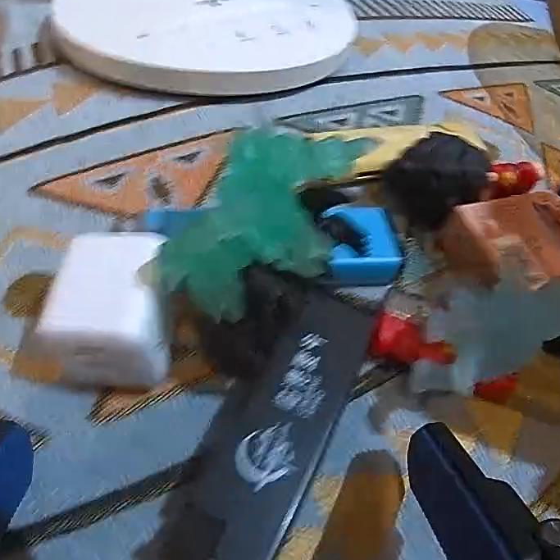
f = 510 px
**Question:** Would the lens need a longer focus distance for the white lamp than for the white cube at (101, 319)?
**Answer:** yes

**Question:** If the camera had to face the white lamp squarely, which way would it rotate, left or right?
**Answer:** left

**Question:** Suppose the white lamp gets nudged to the right in the picture; would it end up more centred?
**Answer:** yes

**Question:** Would a line sliding down from the top of the photo reach the white lamp before the white cube at (101, 319)?
**Answer:** yes

